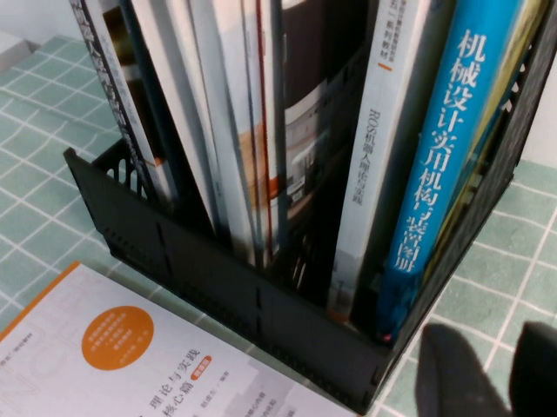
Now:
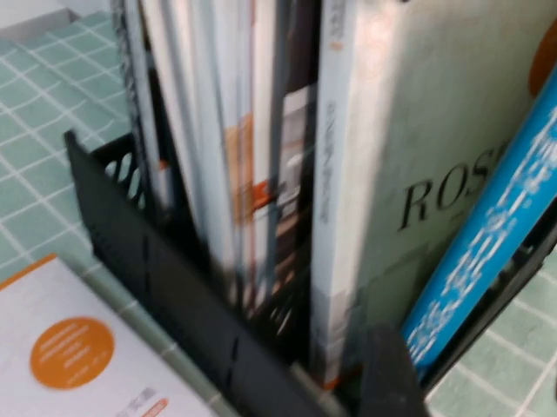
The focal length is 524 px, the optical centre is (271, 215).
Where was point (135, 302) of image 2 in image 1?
[160, 287]
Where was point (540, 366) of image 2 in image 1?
[527, 261]
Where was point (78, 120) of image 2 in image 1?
[64, 141]
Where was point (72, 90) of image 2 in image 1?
[52, 115]
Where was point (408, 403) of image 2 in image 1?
on the gripper
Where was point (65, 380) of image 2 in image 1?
[117, 360]
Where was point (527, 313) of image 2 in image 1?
[508, 219]
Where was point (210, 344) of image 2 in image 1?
[236, 300]
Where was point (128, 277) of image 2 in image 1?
[149, 265]
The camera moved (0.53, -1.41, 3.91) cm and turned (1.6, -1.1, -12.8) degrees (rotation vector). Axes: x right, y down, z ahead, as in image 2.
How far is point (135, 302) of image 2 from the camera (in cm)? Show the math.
In image 1: (160, 287)
Lens distortion: small
Corrected for the turn = (160, 287) rotated by (-1.6, 1.1, 12.8) degrees = (155, 276)
Shift in y = 276 - 302 = -26 px
Pixels from centre = 276 - 215 = 61 px
Depth = (focal length · move down - pixels from centre · move ahead) / shift = (524 · (-1.41) - 61 · 3.91) / (-26) = (-738.84 - 238.51) / (-26) = -977.35 / (-26) = 37.6 cm
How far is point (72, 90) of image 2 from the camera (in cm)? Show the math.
In image 1: (52, 115)
Lens distortion: small
Corrected for the turn = (52, 115) rotated by (-1.6, 1.1, 12.8) degrees = (90, 86)
Shift in x = 90 - 72 = 18 px
Pixels from centre = 90 - 271 = -181 px
Depth = (focal length · move right - pixels from centre · move ahead) / shift = (524 · 0.53 - (-181) · 3.91) / 18 = (277.72 - (-707.71)) / 18 = 985.43 / 18 = 54.7 cm
